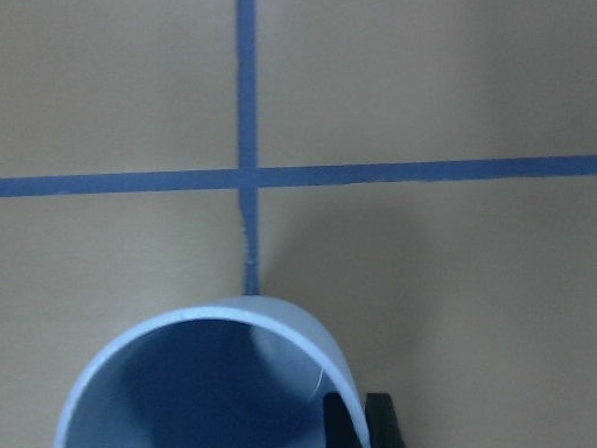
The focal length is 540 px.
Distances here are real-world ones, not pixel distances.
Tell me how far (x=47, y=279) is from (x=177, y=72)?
0.125m

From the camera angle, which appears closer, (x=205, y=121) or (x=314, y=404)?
(x=314, y=404)

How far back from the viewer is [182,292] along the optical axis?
277mm

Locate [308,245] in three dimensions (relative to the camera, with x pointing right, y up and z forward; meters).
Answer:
(0.005, -0.011, 0.272)

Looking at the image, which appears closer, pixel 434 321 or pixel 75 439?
pixel 75 439

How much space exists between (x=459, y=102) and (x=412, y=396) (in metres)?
0.149

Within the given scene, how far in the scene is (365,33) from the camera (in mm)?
270

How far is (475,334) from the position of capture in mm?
267

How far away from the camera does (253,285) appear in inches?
10.80

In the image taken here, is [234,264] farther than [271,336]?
Yes

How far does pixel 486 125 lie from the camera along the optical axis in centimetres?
26.6

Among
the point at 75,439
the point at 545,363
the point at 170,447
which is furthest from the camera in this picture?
the point at 545,363

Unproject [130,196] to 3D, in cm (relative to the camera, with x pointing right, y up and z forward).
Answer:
(-8.6, 1.4, 27.8)

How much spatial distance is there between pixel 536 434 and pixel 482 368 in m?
0.043

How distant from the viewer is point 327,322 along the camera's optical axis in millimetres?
271

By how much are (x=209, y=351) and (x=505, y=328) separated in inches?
5.76

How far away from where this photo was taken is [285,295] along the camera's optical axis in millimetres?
273

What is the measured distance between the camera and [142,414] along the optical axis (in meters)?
0.175

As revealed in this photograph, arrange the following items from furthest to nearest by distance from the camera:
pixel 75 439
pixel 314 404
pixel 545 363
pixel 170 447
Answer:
pixel 545 363
pixel 314 404
pixel 170 447
pixel 75 439

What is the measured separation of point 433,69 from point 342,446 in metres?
0.200

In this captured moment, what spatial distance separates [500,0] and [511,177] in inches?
3.46

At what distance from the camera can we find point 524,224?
0.870ft

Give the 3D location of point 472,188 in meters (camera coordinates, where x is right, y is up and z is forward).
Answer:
(0.087, 0.018, 0.267)
